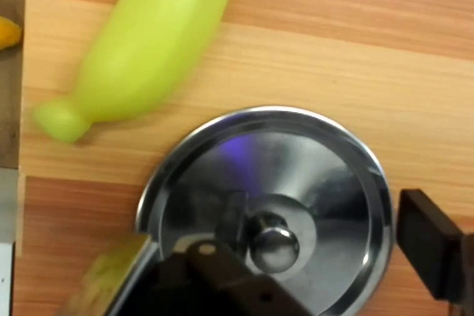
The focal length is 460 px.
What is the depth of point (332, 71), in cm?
17.7
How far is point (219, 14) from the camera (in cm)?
14.9
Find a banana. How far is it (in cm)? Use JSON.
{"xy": [157, 33], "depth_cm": 13.9}
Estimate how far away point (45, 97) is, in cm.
16.4
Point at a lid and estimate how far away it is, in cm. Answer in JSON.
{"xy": [276, 155], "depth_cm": 17.3}
